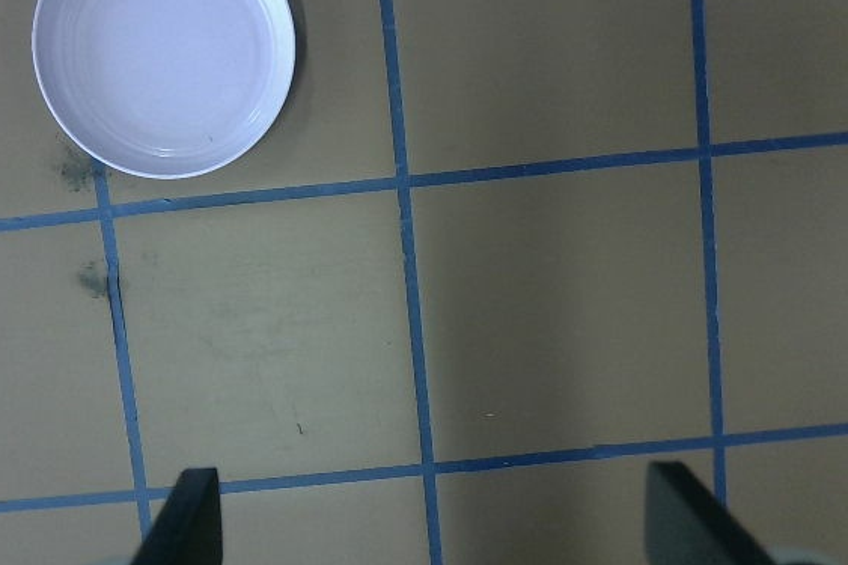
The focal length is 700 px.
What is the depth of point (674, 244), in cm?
56.0
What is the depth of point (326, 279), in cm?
56.4
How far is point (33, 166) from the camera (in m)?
0.558
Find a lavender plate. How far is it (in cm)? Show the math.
Position in the image: (164, 42)
Endpoints: (32, 44), (295, 44)
Span in pixels = 295 − 32 = 263 px
Actual span ≈ 19.8 cm
Depth = focal length × actual span / span in pixels = 700 × 19.8 / 263 = 52.7 cm
